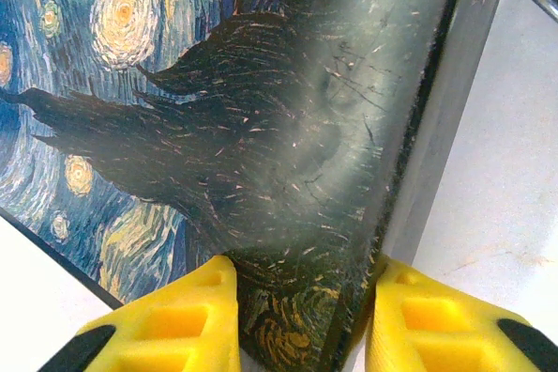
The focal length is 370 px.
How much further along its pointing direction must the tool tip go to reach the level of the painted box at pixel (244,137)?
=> 1.0 cm
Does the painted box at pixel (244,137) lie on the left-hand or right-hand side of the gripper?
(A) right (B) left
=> B
